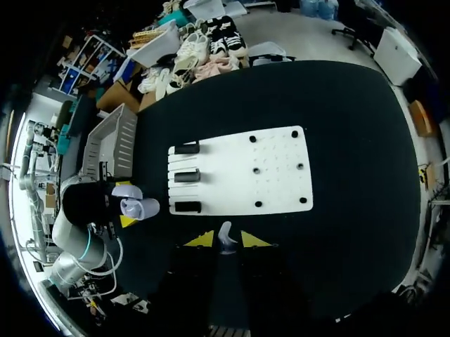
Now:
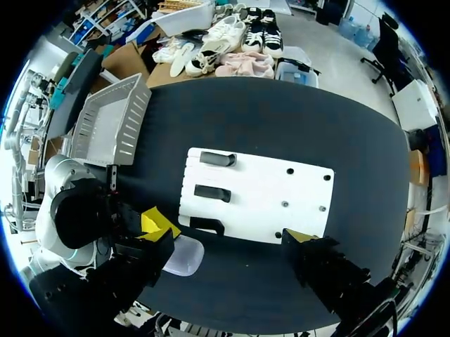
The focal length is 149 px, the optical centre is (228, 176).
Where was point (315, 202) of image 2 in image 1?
[288, 161]
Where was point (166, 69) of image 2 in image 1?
[152, 96]
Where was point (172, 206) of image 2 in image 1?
[163, 200]
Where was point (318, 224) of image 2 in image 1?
[299, 183]
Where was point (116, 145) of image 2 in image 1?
[114, 160]
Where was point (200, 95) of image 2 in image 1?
[172, 105]
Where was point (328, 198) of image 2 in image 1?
[304, 154]
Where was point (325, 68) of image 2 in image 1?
[301, 52]
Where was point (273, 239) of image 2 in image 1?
[254, 209]
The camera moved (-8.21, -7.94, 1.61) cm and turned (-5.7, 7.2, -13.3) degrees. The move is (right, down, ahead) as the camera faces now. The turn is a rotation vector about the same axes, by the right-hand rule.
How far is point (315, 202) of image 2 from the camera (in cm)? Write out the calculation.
In image 1: (288, 161)
Lens distortion: too large to triangulate
Depth by eye ~ 24.6 cm
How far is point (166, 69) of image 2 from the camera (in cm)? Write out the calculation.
In image 1: (152, 96)
Lens distortion: too large to triangulate
Depth by eye ~ 61.7 cm
